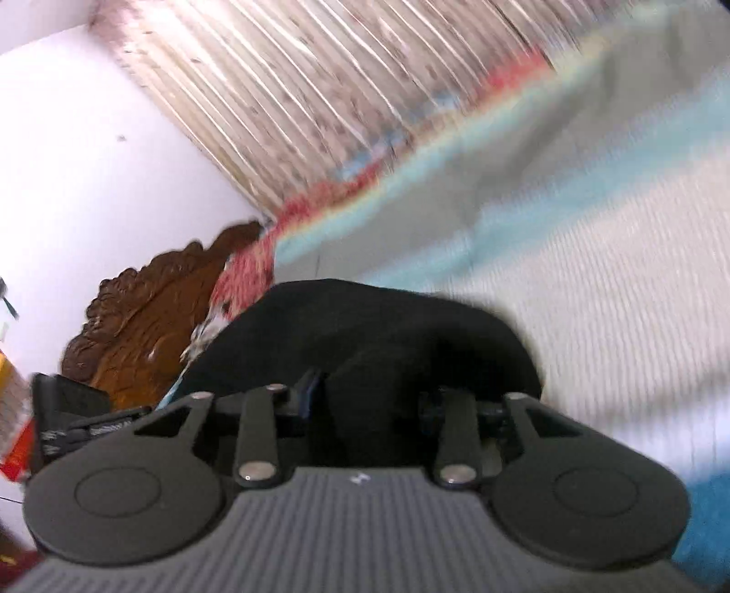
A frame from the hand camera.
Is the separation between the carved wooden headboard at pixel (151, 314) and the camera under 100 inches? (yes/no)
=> yes
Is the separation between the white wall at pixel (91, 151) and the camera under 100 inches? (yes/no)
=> yes
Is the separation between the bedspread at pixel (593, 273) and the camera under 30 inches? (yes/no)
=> yes
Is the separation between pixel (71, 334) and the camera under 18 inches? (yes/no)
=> no
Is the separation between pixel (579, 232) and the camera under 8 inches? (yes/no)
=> no
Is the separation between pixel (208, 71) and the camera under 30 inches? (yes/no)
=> no
